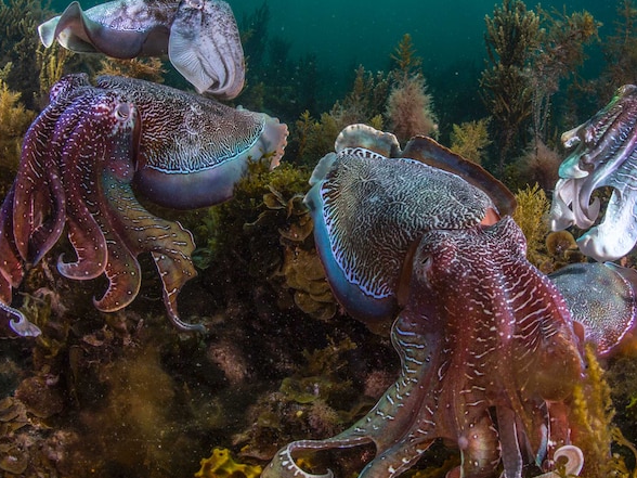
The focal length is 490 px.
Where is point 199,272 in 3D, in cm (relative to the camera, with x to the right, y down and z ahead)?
(-77, 22, 338)

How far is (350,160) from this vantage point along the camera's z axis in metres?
2.76

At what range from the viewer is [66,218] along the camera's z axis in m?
2.81

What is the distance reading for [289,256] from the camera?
9.89 feet

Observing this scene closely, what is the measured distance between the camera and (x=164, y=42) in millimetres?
3427

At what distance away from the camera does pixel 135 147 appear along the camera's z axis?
2887mm

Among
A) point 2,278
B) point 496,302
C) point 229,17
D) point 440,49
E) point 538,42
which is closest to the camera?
point 496,302

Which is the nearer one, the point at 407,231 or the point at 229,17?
the point at 407,231

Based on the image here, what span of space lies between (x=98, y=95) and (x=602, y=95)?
10320mm

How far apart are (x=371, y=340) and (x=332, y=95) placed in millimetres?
17035

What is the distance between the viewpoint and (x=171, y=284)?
2.82 meters

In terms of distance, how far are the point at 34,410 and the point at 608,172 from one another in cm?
364

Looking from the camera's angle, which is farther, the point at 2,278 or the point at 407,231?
the point at 2,278

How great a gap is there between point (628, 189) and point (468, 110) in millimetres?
12191

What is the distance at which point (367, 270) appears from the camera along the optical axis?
93.1 inches

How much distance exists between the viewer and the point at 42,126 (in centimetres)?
288

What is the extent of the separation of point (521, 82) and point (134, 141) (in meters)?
7.14

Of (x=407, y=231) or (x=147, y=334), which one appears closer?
(x=407, y=231)

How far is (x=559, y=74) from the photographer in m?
7.53

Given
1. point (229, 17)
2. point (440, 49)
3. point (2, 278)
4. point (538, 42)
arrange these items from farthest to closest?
point (440, 49) > point (538, 42) > point (229, 17) > point (2, 278)

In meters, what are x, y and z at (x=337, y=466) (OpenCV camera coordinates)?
(0.10, 1.09, 2.39)

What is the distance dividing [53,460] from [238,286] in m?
1.37

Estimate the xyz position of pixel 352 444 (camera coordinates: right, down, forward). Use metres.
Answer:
(0.14, 0.83, 1.98)
